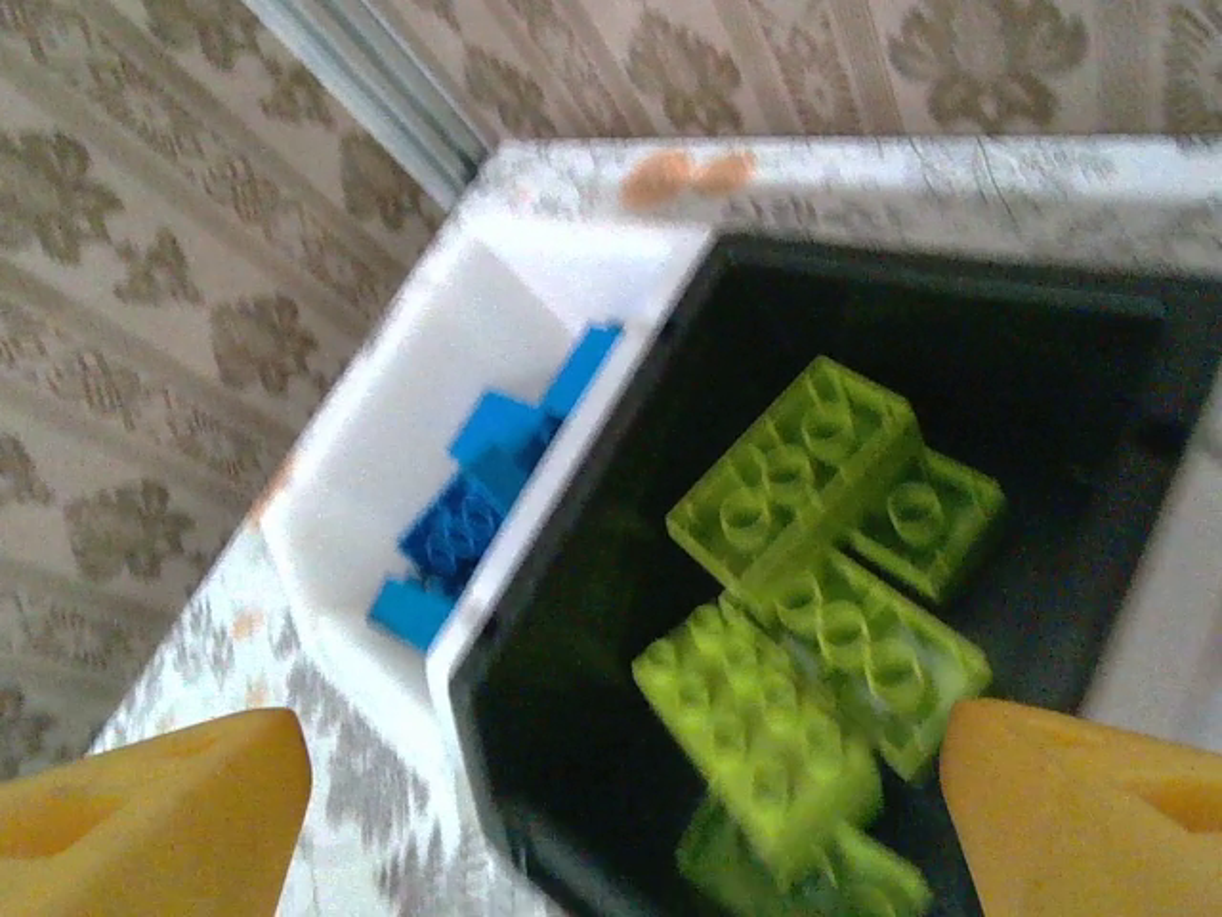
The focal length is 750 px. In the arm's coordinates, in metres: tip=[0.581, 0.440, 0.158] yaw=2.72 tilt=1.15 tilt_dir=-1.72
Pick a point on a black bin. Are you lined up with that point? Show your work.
Black bin: at (993, 329)
Spot straight below the gripper: (869, 854)
Gap right in the image ≈ 0.062 m
Gap up in the image ≈ 0.089 m
Image right, in the arm's axes = (cos(yaw), sin(yaw)) = (cos(2.72), sin(2.72)) = (-0.912, 0.409)
Image up, in the arm's axes = (-sin(yaw), cos(yaw)) = (-0.409, -0.912)
Move = gap right * image right + gap up * image up = 0.062 * (-0.912, 0.409) + 0.089 * (-0.409, -0.912) = (-0.093, -0.056) m
New position = tip + move = (0.581, 0.440) + (-0.093, -0.056) = (0.488, 0.384) m
Length of the move = sqrt((-0.093)^2 + (-0.056)^2) = 0.109 m
Lined up (within 0.02 m)? 0.109 >= 0.02, so no
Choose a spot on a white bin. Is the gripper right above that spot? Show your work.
White bin: at (512, 302)
Spot straight below the gripper: (869, 854)
Gap right in the image ≈ -0.088 m
Gap up in the image ≈ 0.199 m
Image right, in the arm's axes = (cos(yaw), sin(yaw)) = (cos(2.72), sin(2.72)) = (-0.912, 0.409)
Image up, in the arm's axes = (-sin(yaw), cos(yaw)) = (-0.409, -0.912)
Move = gap right * image right + gap up * image up = -0.088 * (-0.912, 0.409) + 0.199 * (-0.409, -0.912) = (-0.001, -0.217) m
New position = tip + move = (0.581, 0.440) + (-0.001, -0.217) = (0.580, 0.223) m
Length of the move = sqrt((-0.001)^2 + (-0.217)^2) = 0.217 m
Lined up (within 0.02 m)? 0.217 >= 0.02, so no
